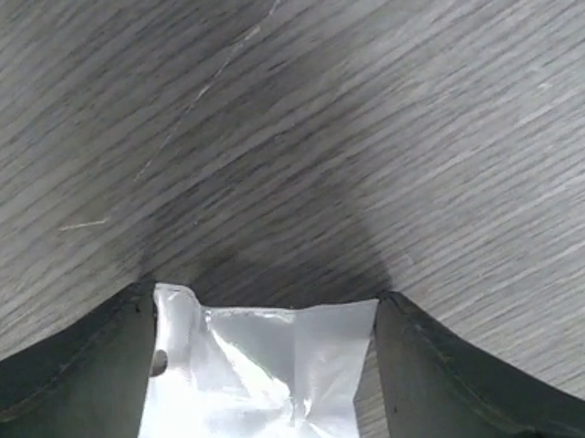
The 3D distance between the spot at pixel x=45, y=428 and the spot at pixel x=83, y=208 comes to 77mm.
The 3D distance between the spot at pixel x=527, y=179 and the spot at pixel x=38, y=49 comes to 113mm.
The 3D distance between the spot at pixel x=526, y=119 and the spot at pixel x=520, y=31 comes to 19mm.
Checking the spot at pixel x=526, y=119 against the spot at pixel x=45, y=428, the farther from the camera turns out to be the spot at pixel x=526, y=119.
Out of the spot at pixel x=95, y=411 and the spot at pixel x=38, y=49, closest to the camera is the spot at pixel x=95, y=411.
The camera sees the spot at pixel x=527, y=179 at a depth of 139mm.
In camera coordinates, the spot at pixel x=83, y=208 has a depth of 141mm.
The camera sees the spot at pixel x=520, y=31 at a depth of 126mm.
